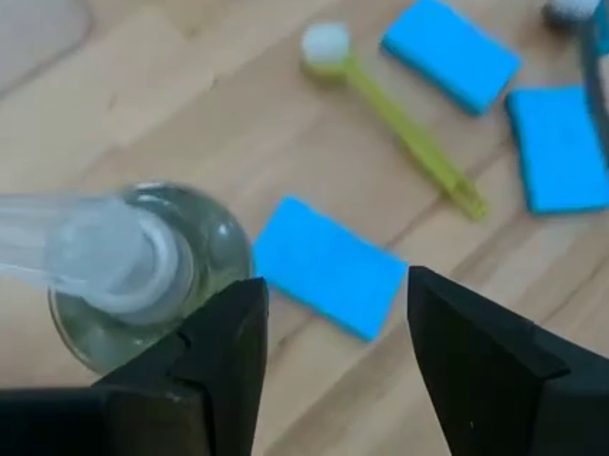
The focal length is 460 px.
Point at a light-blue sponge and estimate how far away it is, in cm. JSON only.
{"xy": [433, 40], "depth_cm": 38.4}
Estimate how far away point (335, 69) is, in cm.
36.1
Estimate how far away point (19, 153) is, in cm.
35.1
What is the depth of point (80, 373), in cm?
30.9
